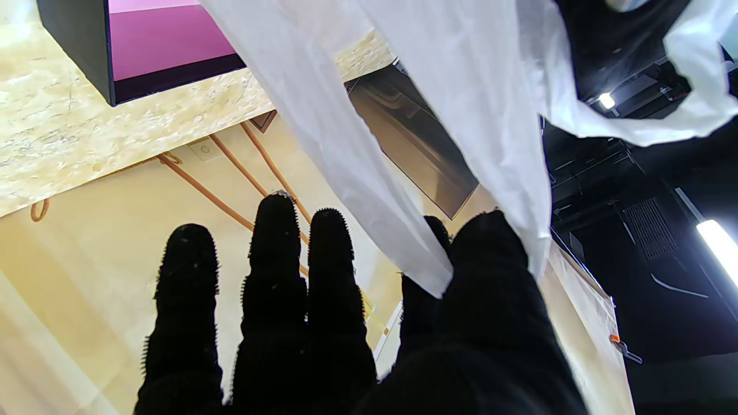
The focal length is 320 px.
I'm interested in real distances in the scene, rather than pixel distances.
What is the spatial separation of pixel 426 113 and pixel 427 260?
35.89 inches

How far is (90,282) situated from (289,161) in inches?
13.85

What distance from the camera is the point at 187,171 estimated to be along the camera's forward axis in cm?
49.4

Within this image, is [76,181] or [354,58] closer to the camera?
[76,181]

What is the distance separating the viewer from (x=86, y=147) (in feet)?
1.105

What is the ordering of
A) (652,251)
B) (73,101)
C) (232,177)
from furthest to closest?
(652,251)
(232,177)
(73,101)

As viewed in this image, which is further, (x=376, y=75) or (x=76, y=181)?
(x=376, y=75)

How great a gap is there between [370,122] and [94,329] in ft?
2.091

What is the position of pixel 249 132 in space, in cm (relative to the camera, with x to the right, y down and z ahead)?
(-19.7, -13.7, 59.3)

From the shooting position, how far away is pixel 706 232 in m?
1.804

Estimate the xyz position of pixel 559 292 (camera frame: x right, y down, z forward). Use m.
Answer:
(0.575, 0.244, 0.880)

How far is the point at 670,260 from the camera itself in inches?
84.31

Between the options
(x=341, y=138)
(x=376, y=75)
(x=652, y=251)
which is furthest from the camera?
(x=652, y=251)

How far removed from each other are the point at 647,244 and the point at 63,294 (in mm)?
3189

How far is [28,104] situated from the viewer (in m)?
0.247

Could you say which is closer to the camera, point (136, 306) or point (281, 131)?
point (136, 306)

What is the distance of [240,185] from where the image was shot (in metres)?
0.534

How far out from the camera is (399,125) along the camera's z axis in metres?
0.824

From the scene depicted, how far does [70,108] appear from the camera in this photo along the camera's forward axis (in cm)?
28.0

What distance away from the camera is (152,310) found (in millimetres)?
363

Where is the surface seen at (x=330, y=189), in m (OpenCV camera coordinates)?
(-0.048, -0.031, 0.612)

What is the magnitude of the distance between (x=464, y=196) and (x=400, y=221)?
746 mm

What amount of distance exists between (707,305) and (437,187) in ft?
7.690
